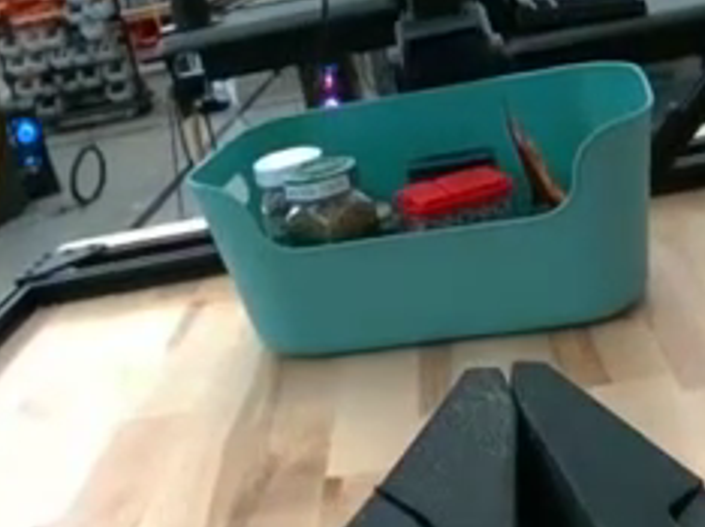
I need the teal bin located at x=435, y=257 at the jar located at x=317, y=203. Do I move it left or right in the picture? Left
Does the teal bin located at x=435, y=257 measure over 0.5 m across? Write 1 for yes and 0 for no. 0
